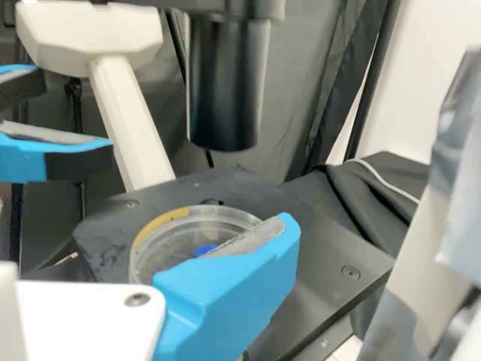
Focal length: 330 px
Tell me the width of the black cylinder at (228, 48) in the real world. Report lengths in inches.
1.7 inches

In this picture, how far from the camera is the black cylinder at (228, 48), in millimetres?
166 millimetres

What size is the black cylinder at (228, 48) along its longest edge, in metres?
0.069 metres

